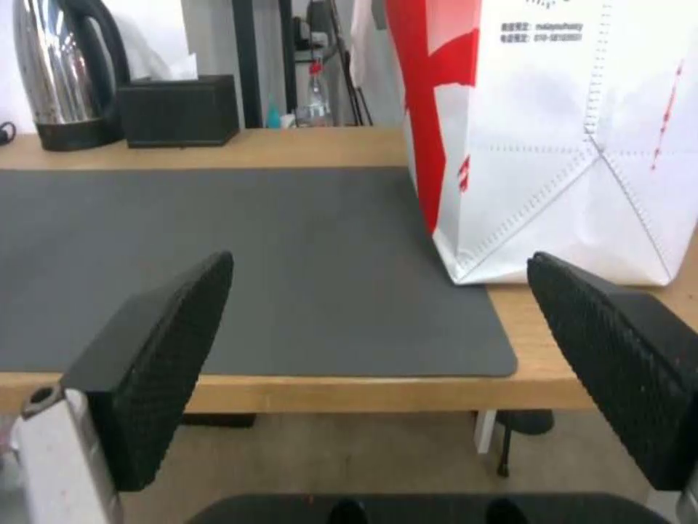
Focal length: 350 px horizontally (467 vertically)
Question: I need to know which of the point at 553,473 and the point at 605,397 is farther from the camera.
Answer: point at 553,473

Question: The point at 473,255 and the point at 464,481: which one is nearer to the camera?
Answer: point at 473,255

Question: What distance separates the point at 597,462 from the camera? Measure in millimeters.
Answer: 1201

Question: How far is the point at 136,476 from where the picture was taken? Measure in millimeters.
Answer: 72

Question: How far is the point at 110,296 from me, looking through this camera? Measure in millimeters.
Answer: 312

